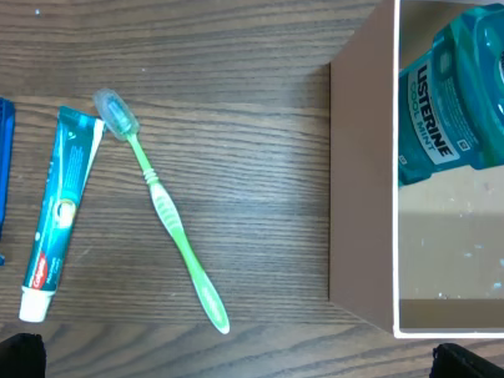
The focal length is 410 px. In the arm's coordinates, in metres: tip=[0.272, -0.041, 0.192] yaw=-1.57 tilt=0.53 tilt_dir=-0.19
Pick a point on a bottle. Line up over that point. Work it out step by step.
Bottle: at (482, 87)
Going straight down, the gripper lands at: (204, 279)
Gap right in the picture ≈ 0.123 m
Gap up in the picture ≈ 0.099 m
Picture right, in the arm's axes = (cos(yaw), sin(yaw)) = (cos(-1.57), sin(-1.57)) = (0.001, -1.000)
Picture up, in the arm's axes = (-sin(yaw), cos(yaw)) = (1.000, 0.001)
Move = gap right · picture right + gap up · picture up = 0.123 · (0.001, -1.000) + 0.099 · (1.000, 0.001) = (0.099, -0.123) m
New position = tip + move = (0.272, -0.041) + (0.099, -0.123) = (0.371, -0.164) m
Distance to move = √(0.099² + (-0.123)²) = 0.158 m
Lined up already (within 0.02 m)? 0.158 ≥ 0.02, so no
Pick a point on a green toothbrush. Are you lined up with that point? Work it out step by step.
Green toothbrush: at (119, 119)
Going straight down, the gripper lands at: (204, 279)
Gap right in the picture ≈ -0.059 m
Gap up in the picture ≈ 0.108 m
Picture right, in the arm's axes = (cos(yaw), sin(yaw)) = (cos(-1.57), sin(-1.57)) = (0.001, -1.000)
Picture up, in the arm's axes = (-sin(yaw), cos(yaw)) = (1.000, 0.001)
Move = gap right · picture right + gap up · picture up = -0.059 · (0.001, -1.000) + 0.108 · (1.000, 0.001) = (0.108, 0.059) m
New position = tip + move = (0.272, -0.041) + (0.108, 0.059) = (0.380, 0.018) m
Distance to move = √(0.108² + 0.059²) = 0.123 m
Lined up (within 0.02 m)? 0.123 ≥ 0.02, so no
